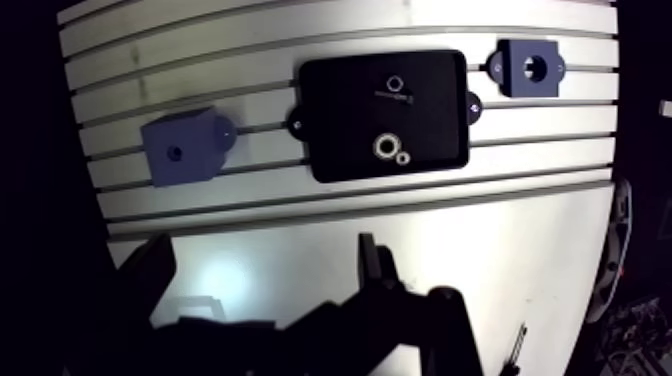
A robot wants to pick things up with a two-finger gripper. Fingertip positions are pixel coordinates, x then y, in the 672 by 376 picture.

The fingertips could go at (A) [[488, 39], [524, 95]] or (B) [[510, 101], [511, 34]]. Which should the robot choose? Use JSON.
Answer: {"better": "B", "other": "finger_hits_object"}

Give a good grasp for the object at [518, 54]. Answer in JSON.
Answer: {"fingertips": [[527, 33], [529, 100]]}

